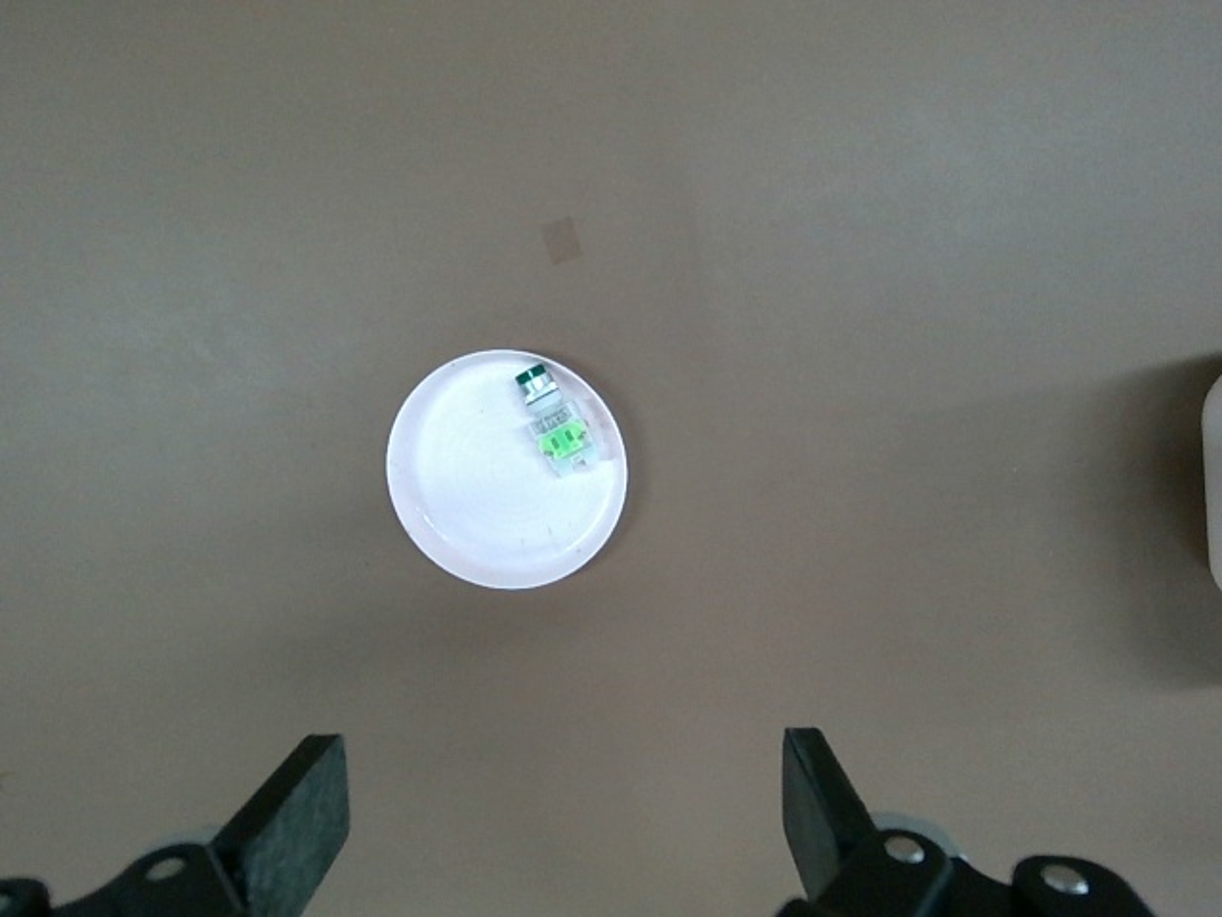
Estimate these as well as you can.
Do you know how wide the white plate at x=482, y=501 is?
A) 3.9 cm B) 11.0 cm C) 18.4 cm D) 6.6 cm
C)
